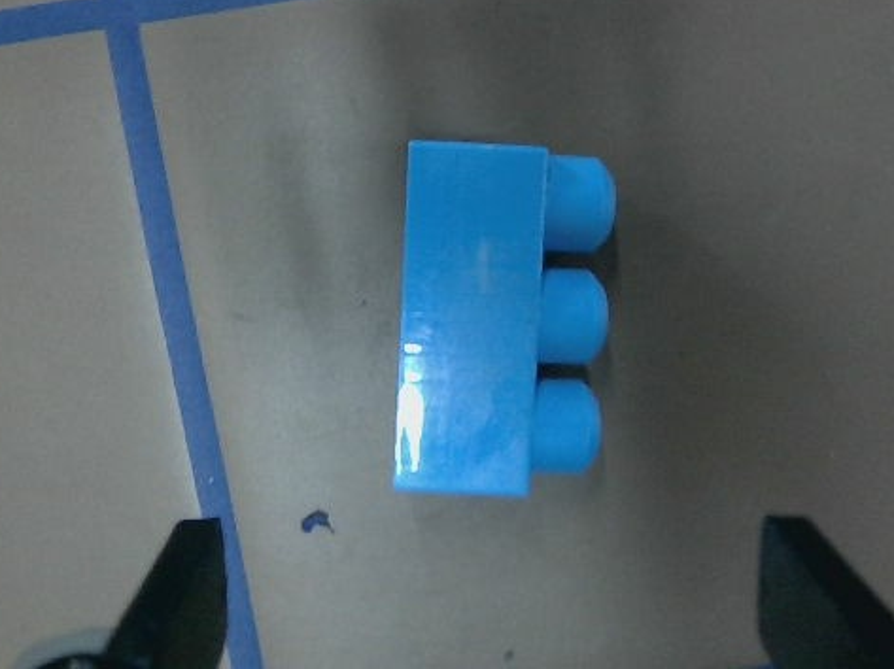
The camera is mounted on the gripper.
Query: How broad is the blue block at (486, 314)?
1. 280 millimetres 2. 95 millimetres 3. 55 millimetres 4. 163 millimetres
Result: 3. 55 millimetres
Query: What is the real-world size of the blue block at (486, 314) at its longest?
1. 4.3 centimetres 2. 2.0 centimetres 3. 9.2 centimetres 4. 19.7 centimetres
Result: 3. 9.2 centimetres
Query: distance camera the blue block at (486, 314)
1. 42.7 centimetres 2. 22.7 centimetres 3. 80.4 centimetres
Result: 2. 22.7 centimetres
